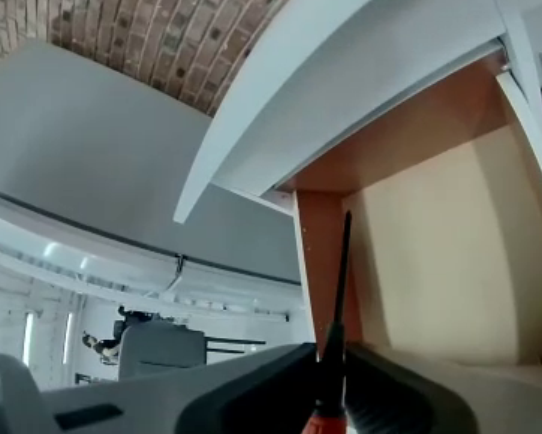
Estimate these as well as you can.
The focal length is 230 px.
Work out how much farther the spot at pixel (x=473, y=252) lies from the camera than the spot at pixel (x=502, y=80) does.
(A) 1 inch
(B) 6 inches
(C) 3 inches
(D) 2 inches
(C)
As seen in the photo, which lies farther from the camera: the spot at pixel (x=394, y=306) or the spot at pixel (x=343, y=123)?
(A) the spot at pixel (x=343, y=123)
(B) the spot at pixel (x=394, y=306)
(B)
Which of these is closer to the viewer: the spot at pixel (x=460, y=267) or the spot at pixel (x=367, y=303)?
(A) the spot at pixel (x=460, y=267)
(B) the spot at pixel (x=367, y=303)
(A)
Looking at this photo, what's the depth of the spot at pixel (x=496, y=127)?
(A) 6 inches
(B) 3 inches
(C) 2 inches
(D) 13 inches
(A)
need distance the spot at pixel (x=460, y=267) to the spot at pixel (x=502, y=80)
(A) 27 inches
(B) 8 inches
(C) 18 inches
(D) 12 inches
(B)
